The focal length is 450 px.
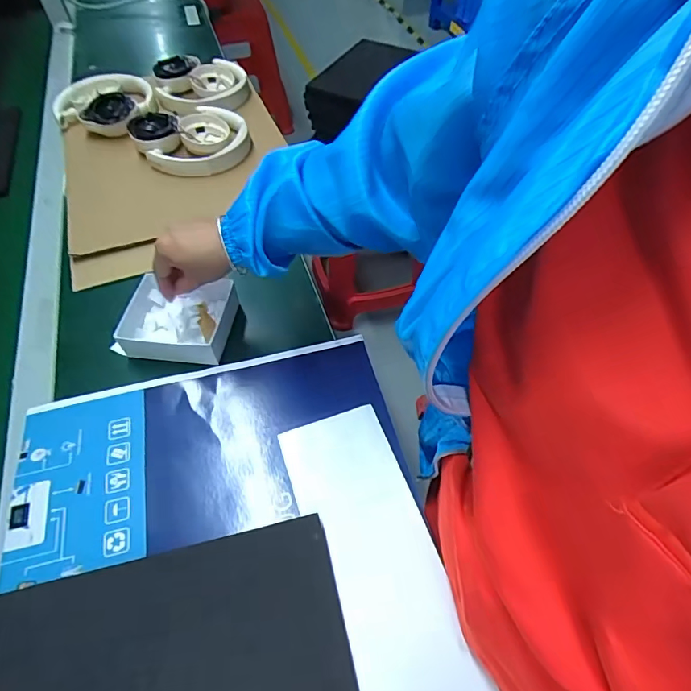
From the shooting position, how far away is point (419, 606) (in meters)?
0.361

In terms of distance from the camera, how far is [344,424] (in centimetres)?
44.6

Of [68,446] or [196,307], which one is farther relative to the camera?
[196,307]

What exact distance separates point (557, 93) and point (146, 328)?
468mm

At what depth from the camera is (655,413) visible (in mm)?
146

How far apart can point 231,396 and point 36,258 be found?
0.344 m

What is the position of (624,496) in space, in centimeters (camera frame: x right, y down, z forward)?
(9.7, 5.3, 15.8)

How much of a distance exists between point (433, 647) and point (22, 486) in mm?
378

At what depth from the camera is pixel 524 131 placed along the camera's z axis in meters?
0.172

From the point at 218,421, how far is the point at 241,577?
0.495ft

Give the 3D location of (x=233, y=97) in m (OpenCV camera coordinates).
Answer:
(-0.187, -0.413, 0.752)

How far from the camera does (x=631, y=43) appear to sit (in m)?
0.142

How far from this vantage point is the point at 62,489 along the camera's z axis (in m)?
0.407

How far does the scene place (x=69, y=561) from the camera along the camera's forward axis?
1.225 feet

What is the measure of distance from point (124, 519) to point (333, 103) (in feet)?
2.861

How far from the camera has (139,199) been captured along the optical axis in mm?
733

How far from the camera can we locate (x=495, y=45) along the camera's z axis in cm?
18.6

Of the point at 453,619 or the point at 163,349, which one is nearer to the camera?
the point at 453,619

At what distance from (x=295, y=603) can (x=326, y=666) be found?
0.152ft

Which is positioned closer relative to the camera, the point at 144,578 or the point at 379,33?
the point at 144,578

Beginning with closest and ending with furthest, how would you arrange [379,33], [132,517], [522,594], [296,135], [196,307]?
[522,594]
[132,517]
[196,307]
[296,135]
[379,33]

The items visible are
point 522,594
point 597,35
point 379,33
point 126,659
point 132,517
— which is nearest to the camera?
point 597,35

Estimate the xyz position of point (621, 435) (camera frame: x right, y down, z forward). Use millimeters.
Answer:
(95, 31, 156)
